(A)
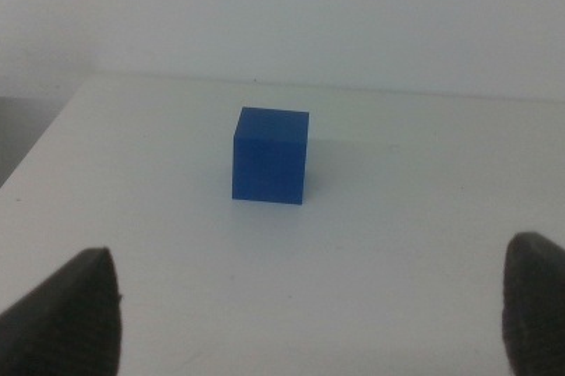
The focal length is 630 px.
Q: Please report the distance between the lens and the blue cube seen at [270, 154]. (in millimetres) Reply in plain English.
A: 441mm.
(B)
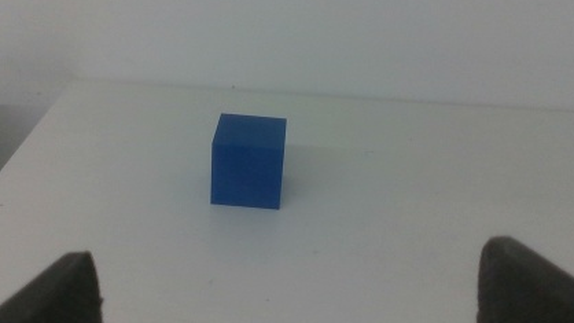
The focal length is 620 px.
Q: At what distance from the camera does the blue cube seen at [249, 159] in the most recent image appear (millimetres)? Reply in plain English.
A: Around 440mm.
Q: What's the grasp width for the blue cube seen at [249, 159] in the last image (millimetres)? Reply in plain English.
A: Roughly 51mm.
